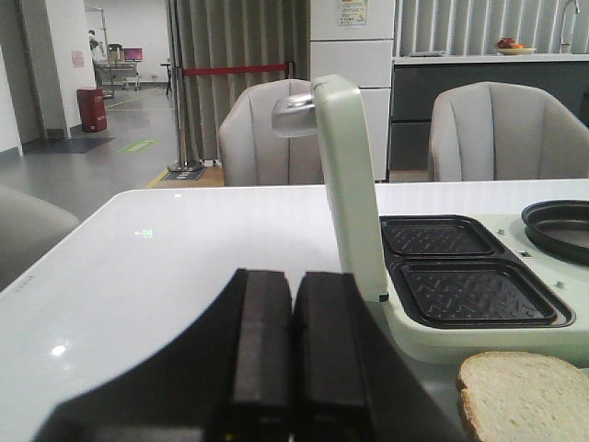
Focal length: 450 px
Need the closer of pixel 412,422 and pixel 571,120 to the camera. Pixel 412,422
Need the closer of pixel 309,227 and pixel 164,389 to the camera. Pixel 164,389
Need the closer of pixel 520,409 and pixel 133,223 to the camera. Pixel 520,409
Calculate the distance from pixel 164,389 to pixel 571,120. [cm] 149.3 centimeters
